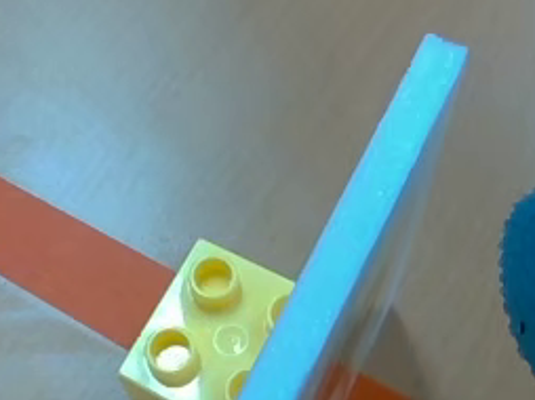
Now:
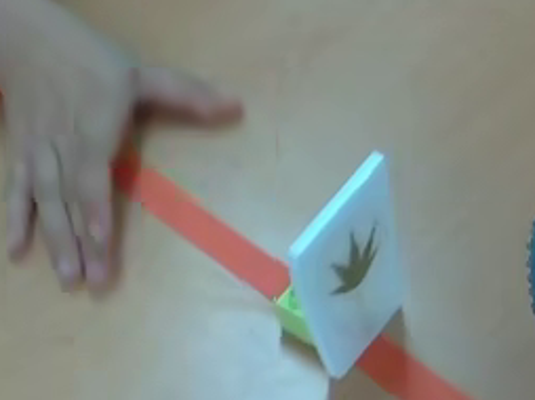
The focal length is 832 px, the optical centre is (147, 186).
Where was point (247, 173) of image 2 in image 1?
out of view
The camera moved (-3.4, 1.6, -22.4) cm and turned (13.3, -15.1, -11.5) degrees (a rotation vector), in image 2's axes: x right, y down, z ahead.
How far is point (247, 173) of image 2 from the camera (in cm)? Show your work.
Same point in image 1: out of view, so can't triangulate
Depth ≈ 44.5 cm
